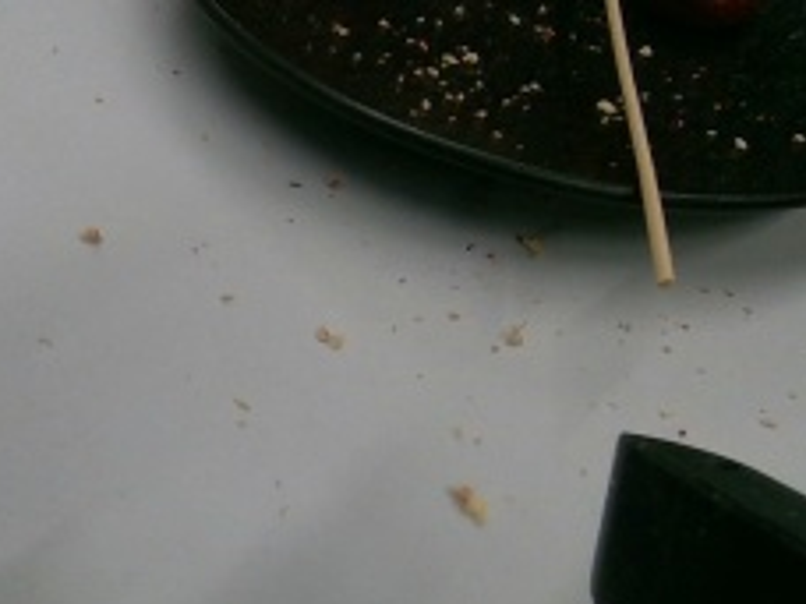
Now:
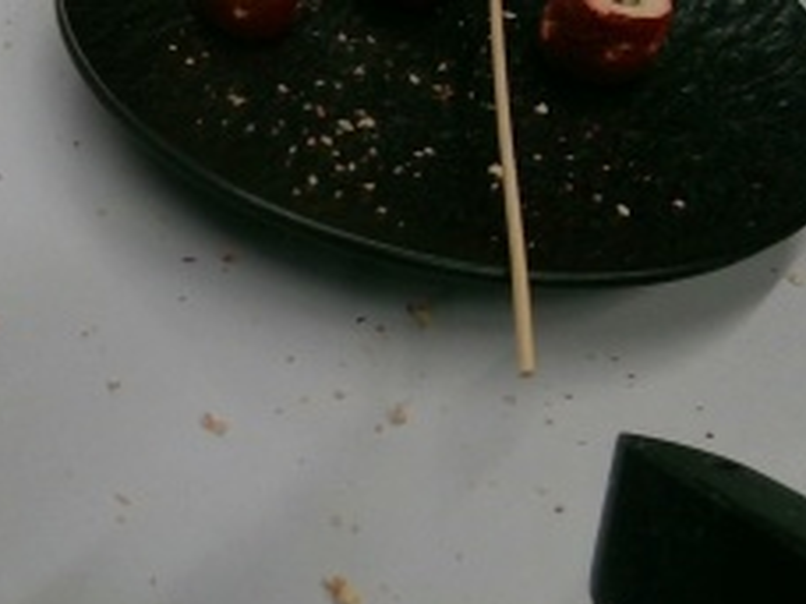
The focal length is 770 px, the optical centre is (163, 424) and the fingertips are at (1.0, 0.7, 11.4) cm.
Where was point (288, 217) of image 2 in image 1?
[405, 130]
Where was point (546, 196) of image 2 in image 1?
[657, 130]
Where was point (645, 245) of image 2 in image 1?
[770, 173]
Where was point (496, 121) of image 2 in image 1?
[612, 56]
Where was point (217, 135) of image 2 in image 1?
[326, 61]
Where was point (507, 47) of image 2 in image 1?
out of view
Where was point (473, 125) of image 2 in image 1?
[575, 65]
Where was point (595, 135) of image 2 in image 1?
[702, 77]
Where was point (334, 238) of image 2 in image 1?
[454, 152]
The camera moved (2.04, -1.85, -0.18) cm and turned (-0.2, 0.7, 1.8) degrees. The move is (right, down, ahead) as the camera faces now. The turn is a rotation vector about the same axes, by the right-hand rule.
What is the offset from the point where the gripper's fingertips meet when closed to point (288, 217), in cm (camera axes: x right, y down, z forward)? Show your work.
Match in image 1: (405, 130)
Lens distortion: small
With the camera's turn undone = (405, 130) rotated by (0.2, -0.7, -1.8) degrees = (386, 121)
Shift in x = 386 - 288 = 98 px
Pixels from centre = 386 - 163 = 223 px
Depth = (focal length * move right - pixels from centre * move ahead) / shift = (770 * 2.04 - 223 * (-0.18)) / 98 = (1570.8 - (-40.14)) / 98 = 1610.94 / 98 = 16.4 cm
Right of the camera = (x - centre x) * depth / focal length = (288 - 163) * 16.4 / 770 = 2.7 cm
Down from the camera = (y - centre y) * depth / focal length = (217 - 424) * 16.4 / 770 = -4.4 cm
From the fingertips = (right, down, depth) - fingertips = (2.7, -4.4, 16.4) - (1.0, 0.7, 11.4) = (1.7, -5.1, 5.0) cm
Would closing now pinch that exact spot? no
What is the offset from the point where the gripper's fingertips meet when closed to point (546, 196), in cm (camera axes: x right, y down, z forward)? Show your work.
Match in image 1: (657, 130)
Lens distortion: small
With the camera's turn undone = (657, 130) rotated by (0.2, -0.7, -1.8) degrees = (635, 114)
Shift in x = 635 - 546 = 89 px
Pixels from centre = 635 - 163 = 472 px
Depth = (focal length * move right - pixels from centre * move ahead) / shift = (770 * 2.04 - 472 * (-0.18)) / 89 = (1570.8 - (-84.96)) / 89 = 1655.76 / 89 = 18.6 cm
Right of the camera = (x - centre x) * depth / focal length = (546 - 163) * 18.6 / 770 = 9.3 cm
Down from the camera = (y - centre y) * depth / focal length = (196 - 424) * 18.6 / 770 = -5.5 cm
From the fingertips = (right, down, depth) - fingertips = (9.3, -5.5, 18.6) - (1.0, 0.7, 11.4) = (8.3, -6.2, 7.2) cm
Would closing now pinch that exact spot? no
